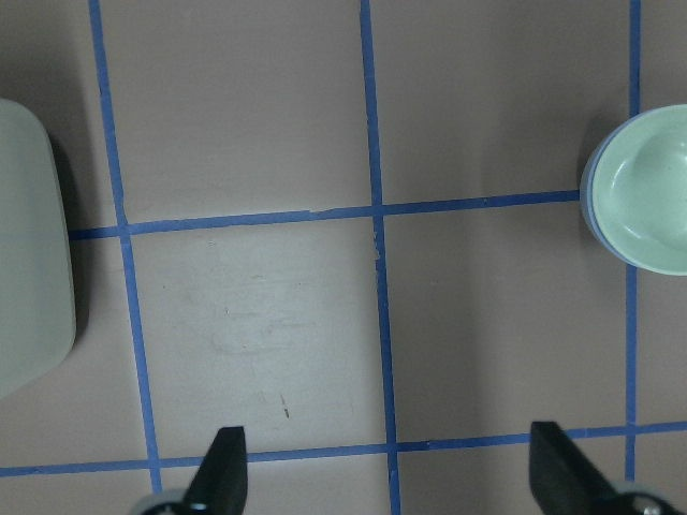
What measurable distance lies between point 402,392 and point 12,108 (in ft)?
1.394

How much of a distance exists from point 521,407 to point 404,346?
134 millimetres

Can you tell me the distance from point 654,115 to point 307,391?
394 millimetres

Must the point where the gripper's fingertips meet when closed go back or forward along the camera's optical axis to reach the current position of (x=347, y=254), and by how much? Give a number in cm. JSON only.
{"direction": "forward", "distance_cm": 31.2}

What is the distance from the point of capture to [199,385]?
0.492 m

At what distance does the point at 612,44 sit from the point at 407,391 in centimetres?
37.4

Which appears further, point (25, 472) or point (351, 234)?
point (25, 472)

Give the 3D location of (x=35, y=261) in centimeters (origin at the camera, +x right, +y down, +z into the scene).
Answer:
(-25.6, 0.4, 40.5)

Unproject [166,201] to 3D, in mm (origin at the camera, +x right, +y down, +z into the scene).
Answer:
(-170, -52, 465)

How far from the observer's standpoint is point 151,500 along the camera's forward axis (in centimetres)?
50.7

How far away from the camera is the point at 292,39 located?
1.457ft

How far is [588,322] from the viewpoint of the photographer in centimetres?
48.4

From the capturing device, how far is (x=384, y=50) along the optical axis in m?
0.446

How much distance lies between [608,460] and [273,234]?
1.341ft

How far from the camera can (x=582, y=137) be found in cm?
45.9

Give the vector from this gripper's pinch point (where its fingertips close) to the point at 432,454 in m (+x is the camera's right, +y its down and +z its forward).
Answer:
(0.073, 0.142, 0.342)

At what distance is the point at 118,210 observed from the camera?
1.530 feet

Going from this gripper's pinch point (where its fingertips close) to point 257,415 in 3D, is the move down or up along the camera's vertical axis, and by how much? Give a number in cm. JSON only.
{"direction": "down", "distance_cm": 10.1}

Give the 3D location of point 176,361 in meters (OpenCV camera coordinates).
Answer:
(-0.169, 0.103, 0.488)

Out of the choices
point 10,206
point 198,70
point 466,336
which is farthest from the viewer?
point 466,336

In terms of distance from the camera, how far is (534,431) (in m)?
0.142

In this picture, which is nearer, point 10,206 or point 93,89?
point 10,206

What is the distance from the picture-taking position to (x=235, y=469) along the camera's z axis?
0.133m

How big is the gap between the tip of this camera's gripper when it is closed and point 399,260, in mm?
320

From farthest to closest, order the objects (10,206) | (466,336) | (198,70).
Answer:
(466,336) > (198,70) > (10,206)

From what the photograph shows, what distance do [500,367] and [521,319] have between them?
52 millimetres
